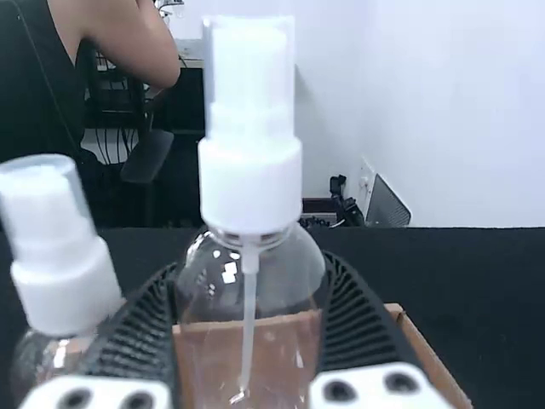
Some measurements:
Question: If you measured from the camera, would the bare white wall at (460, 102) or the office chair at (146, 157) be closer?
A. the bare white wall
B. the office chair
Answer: B

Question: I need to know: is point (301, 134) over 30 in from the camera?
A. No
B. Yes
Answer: B

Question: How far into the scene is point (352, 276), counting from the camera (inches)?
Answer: 4 in.

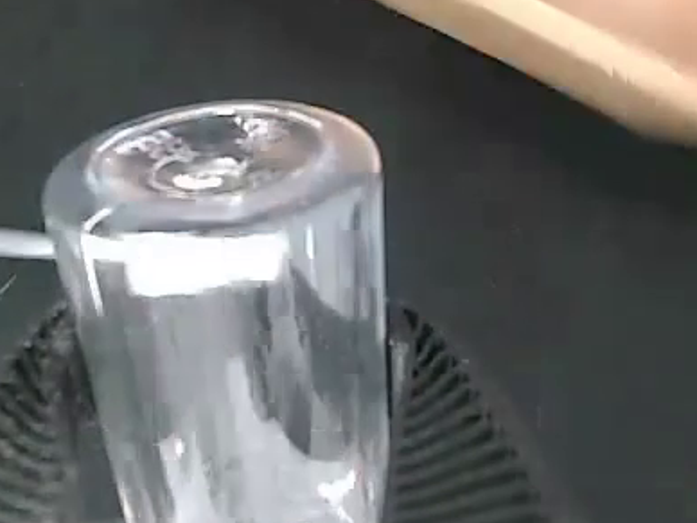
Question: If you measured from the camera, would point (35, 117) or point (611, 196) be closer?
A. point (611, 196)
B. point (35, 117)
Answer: B

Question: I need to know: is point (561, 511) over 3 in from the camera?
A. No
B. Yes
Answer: B

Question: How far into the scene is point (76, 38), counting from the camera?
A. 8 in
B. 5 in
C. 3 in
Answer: A

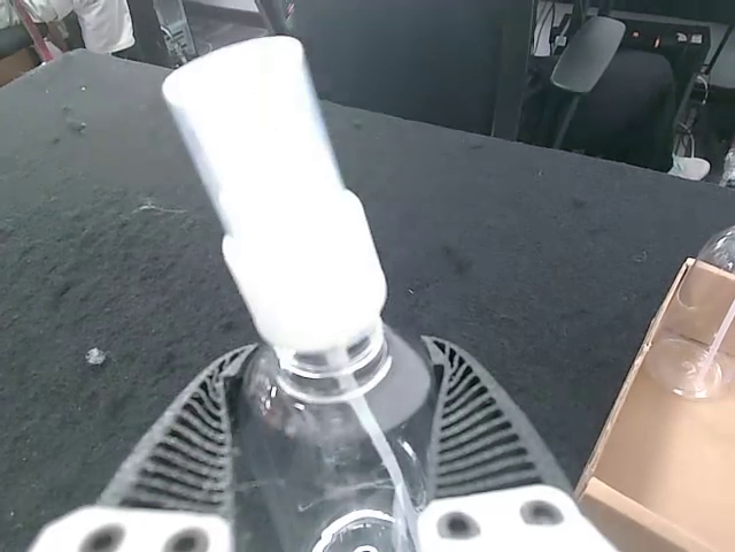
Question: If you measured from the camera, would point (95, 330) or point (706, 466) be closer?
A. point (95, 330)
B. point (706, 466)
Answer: B

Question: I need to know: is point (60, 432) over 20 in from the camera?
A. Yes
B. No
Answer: B

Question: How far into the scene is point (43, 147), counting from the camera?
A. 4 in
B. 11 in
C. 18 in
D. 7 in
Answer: C

